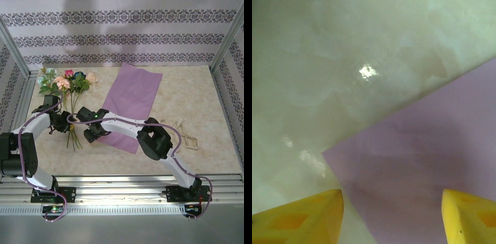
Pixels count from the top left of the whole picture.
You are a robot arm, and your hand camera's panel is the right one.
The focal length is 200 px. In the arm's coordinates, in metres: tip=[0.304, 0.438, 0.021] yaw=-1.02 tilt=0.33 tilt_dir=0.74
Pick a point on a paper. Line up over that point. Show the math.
Paper: at (473, 131)
Going straight down, the gripper lands at: (393, 190)
Offset right in the picture: about 0.039 m
Offset up in the picture: about 0.030 m
Picture right, in the arm's axes = (cos(yaw), sin(yaw)) = (cos(-1.02), sin(-1.02)) = (0.523, -0.852)
Picture up, in the arm's axes = (-sin(yaw), cos(yaw)) = (0.852, 0.523)
Move = offset right * picture right + offset up * picture up = 0.039 * (0.523, -0.852) + 0.030 * (0.852, 0.523) = (0.046, -0.018) m
New position = tip + move = (0.304, 0.438) + (0.046, -0.018) = (0.350, 0.420) m
Distance to move = sqrt(0.046^2 + (-0.018)^2) = 0.049 m
Lined up to begin with (within 0.02 m)? 0.049 >= 0.02, so no
